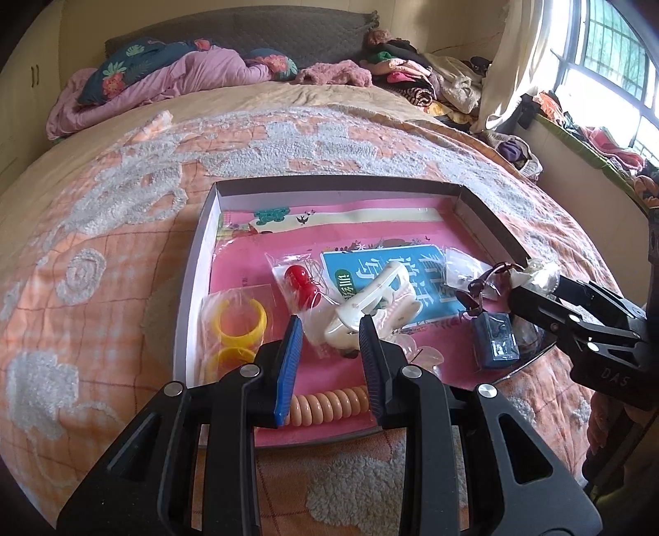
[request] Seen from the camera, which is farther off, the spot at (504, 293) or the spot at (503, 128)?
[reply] The spot at (503, 128).
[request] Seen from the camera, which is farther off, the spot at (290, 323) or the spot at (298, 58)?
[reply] The spot at (298, 58).
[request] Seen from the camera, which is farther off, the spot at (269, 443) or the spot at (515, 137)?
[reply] The spot at (515, 137).
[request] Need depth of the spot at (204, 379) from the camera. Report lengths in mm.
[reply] Around 125 millimetres.
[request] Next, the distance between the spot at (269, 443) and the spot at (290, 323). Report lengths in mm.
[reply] Around 76 millimetres.
